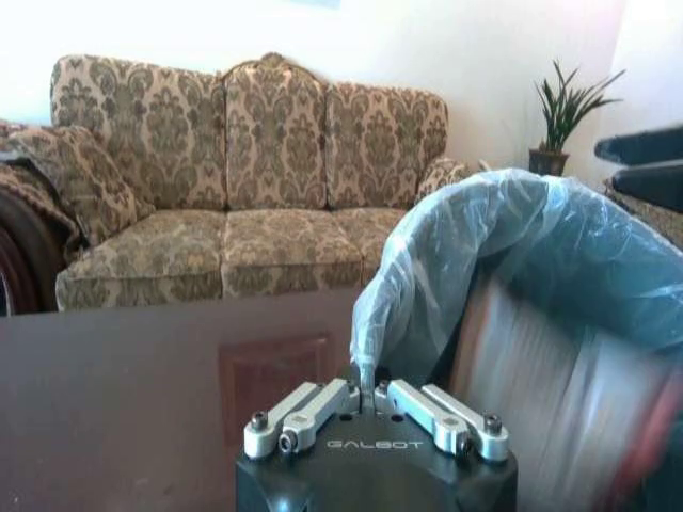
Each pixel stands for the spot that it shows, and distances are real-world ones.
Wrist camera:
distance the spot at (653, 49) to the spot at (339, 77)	2.3m
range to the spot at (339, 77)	2.2m
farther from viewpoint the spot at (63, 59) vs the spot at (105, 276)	the spot at (63, 59)
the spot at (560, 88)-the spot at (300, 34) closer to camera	the spot at (300, 34)
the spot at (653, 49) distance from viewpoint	2.5m
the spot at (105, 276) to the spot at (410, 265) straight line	1.3m
